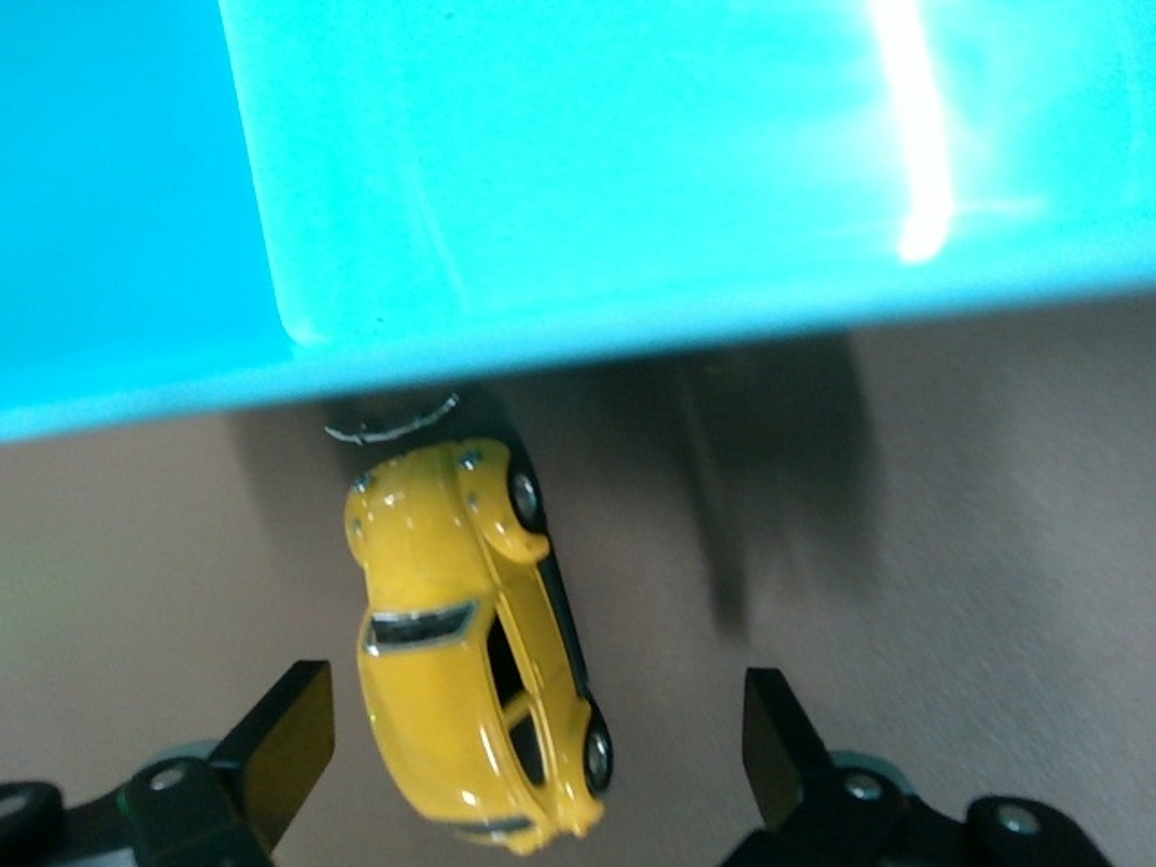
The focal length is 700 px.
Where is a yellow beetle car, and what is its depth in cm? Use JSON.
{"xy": [492, 736], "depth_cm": 15.4}
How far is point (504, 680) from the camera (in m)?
0.161
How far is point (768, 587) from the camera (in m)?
0.163
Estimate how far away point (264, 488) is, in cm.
20.5
